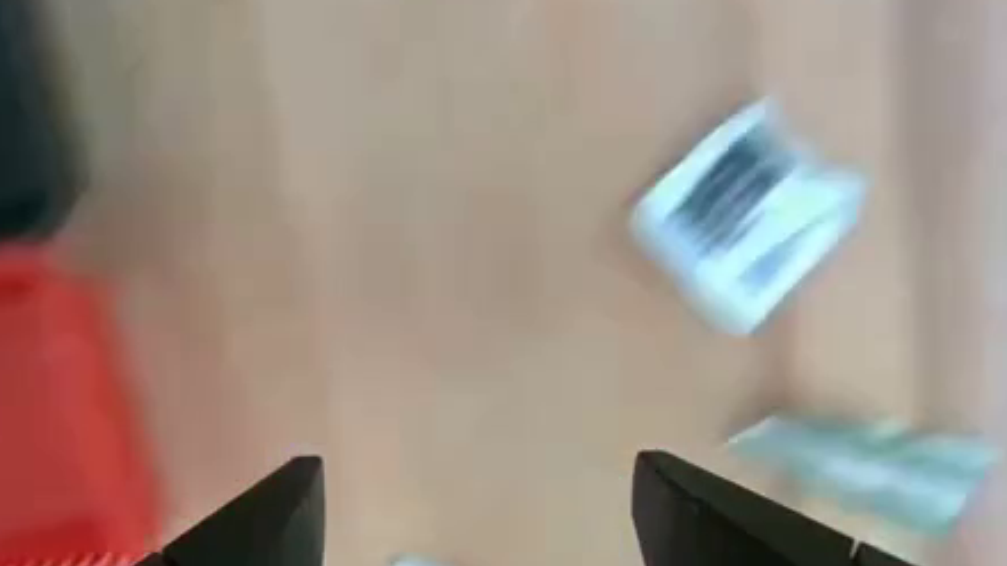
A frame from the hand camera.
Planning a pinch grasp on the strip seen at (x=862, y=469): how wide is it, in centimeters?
Approx. 3.2 centimeters.
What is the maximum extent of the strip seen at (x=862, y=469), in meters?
Approx. 0.084 meters.
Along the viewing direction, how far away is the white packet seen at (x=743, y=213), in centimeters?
Approx. 22.3 centimeters.
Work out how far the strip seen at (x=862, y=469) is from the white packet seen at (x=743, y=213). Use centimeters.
Approx. 9.5 centimeters.
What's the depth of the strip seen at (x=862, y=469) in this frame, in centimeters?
Approx. 24.1 centimeters.
